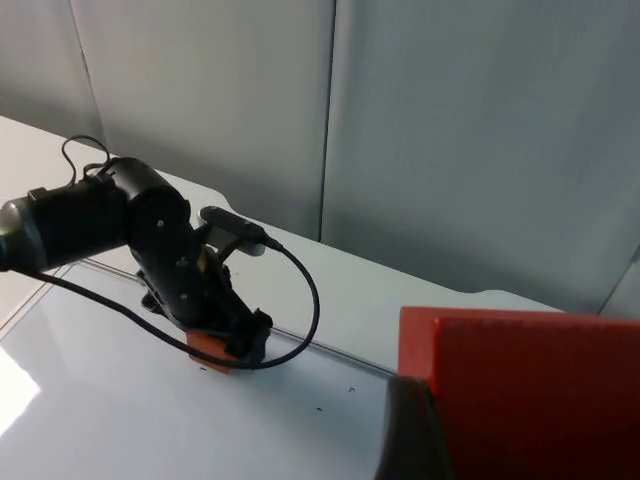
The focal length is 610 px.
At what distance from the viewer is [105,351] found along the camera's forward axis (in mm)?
699

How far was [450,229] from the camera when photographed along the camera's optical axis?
805 millimetres

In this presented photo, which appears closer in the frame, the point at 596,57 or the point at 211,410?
the point at 596,57

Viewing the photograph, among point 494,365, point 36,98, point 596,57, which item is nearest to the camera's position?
point 494,365

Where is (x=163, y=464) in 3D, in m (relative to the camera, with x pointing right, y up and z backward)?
(-0.154, -0.206, -0.610)

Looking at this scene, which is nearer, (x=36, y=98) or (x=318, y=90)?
(x=318, y=90)

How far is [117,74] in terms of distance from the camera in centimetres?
87.8

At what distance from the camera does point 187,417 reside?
0.65m

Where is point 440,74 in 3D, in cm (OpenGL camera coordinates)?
(13.0, 19.6, -65.4)

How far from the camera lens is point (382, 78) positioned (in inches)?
27.07

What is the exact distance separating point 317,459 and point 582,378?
549 mm

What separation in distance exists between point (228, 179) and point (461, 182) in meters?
0.36

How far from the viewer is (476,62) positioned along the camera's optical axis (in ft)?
2.06

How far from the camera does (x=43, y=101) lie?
1.00 m

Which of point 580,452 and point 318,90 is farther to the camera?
point 318,90

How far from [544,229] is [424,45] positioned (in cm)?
26.9

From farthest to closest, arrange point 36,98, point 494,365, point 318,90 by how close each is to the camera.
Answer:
point 36,98 > point 318,90 > point 494,365

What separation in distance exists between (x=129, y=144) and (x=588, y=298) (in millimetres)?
716

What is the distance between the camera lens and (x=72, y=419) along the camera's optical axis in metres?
0.64

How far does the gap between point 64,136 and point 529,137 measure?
0.76 meters

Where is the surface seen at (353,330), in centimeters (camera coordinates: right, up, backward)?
(4.2, -8.9, -74.5)

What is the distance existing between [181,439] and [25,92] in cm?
67.8

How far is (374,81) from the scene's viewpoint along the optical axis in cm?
69.4
